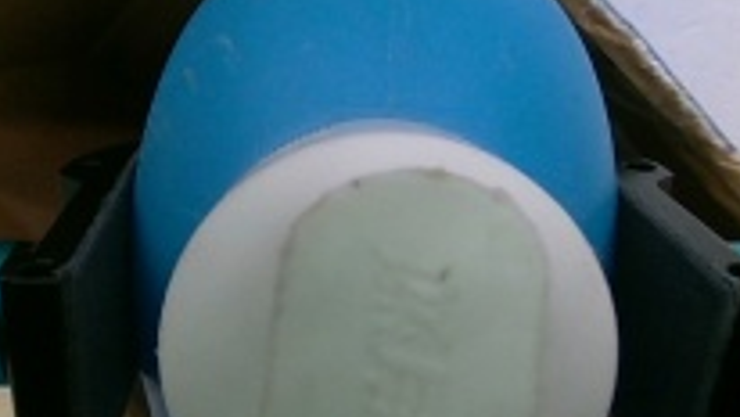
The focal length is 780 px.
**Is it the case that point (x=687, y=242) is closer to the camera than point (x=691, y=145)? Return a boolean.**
true

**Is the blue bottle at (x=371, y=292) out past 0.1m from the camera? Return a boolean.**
false

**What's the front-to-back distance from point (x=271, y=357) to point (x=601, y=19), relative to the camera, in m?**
Roughly 0.029m.

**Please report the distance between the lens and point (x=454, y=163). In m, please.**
About 0.069m from the camera.

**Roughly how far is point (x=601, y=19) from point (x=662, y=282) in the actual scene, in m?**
That's roughly 0.033m.

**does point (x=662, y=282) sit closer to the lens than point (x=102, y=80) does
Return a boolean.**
true

